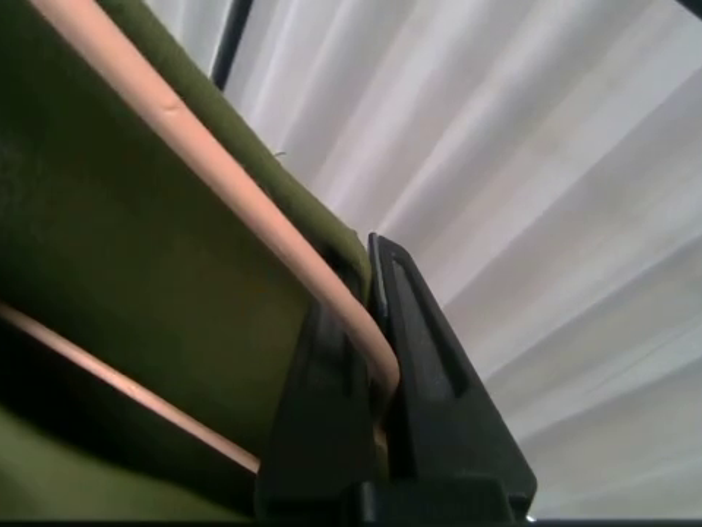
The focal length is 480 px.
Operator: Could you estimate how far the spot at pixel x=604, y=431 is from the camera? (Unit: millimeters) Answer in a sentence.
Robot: Relative to the camera, the spot at pixel x=604, y=431 sits at a depth of 1091 mm.
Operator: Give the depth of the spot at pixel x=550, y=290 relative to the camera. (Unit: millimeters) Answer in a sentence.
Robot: Seen from the camera, the spot at pixel x=550, y=290 lies at a depth of 1067 mm.
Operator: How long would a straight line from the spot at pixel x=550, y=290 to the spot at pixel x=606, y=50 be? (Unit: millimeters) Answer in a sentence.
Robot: The real-world distance between the spot at pixel x=550, y=290 and the spot at pixel x=606, y=50 is approximately 487 mm.
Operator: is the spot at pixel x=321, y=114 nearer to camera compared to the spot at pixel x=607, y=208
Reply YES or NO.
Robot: NO
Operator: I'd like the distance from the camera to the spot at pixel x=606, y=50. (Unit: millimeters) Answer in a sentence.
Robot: In this image, the depth of the spot at pixel x=606, y=50 is roughly 843 mm.
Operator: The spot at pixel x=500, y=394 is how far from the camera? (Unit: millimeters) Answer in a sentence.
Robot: Measured from the camera, the spot at pixel x=500, y=394 is 1234 mm away.
